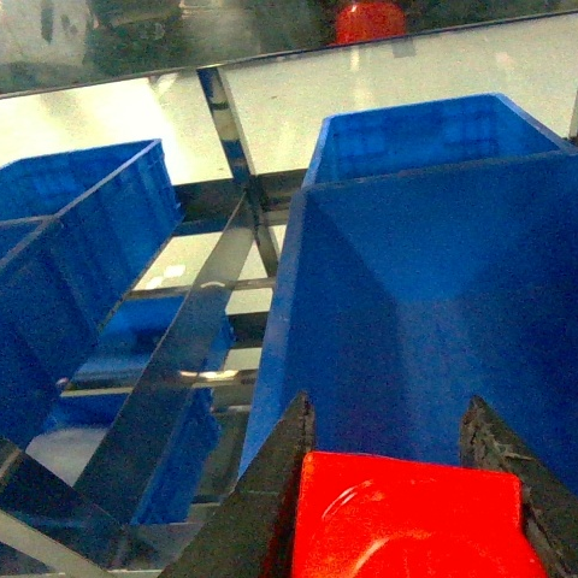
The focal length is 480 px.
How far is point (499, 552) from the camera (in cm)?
6.3
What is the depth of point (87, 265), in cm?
66.3
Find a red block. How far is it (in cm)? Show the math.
Position in the image: (376, 517)
Edge pixels: (298, 514), (520, 514)
Span in pixels = 520 − 298 = 222 px
Real span ≈ 3.1 cm
Depth = focal length × real span ÷ span in pixels = 480 × 3.1 ÷ 222 = 6.7 cm
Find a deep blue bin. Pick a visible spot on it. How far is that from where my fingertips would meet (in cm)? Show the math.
Where the fingertips would meet: at (382, 406), depth ≈ 10.1 cm
Deep blue bin: at (381, 141), depth ≈ 91.4 cm
Forward = object depth − fingertip depth = 91.4 − 10.1 = 81.3 cm
Right of the fingertips ≈ 7.0 cm
Down from the fingertips ≈ -32.2 cm
Distance = √(forward² + right² + down²) = √(81.3² + 7.0² + (-32.2)²) = 87.7 cm
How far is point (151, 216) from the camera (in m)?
0.887
